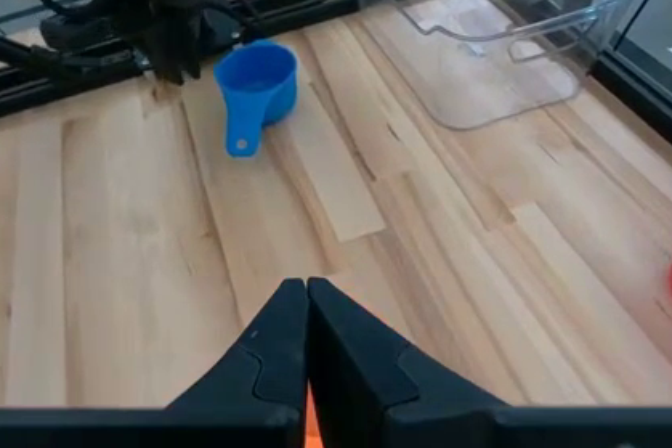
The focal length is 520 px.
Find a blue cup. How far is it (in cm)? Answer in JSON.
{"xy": [255, 71], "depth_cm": 53.0}
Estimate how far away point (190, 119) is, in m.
0.55
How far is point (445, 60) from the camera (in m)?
0.54
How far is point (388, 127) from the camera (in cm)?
50.0
